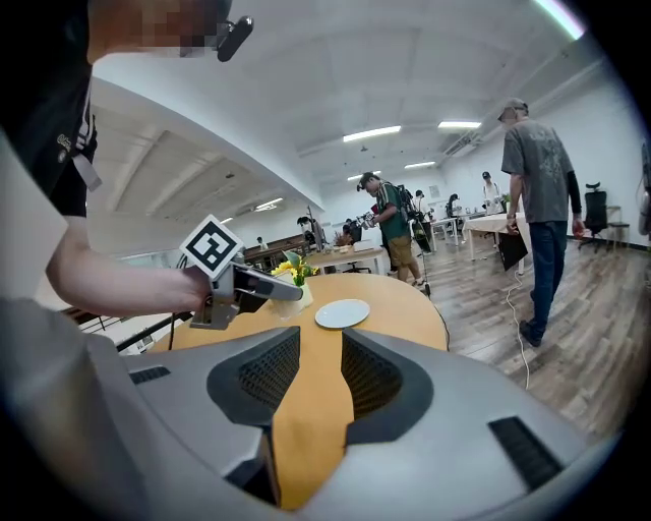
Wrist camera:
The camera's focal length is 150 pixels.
I want the depth gap: how far behind the dish @ <342, 312> is the spot at pixel <395, 174>?
A. 2.92 m
B. 4.67 m
B
how far away is the spot at pixel <294, 183> from the camera in this shot
A. 5.89 m
B. 11.01 m
C. 3.15 m
D. 1.68 m
C
Identify the one closer to the camera: the spot at pixel <255, 205> or the spot at pixel <338, 255>.
A. the spot at pixel <255, 205>
B. the spot at pixel <338, 255>
B
The spot at pixel <442, 131>: more than 1 m from the lens or not?
A. Yes
B. No
A
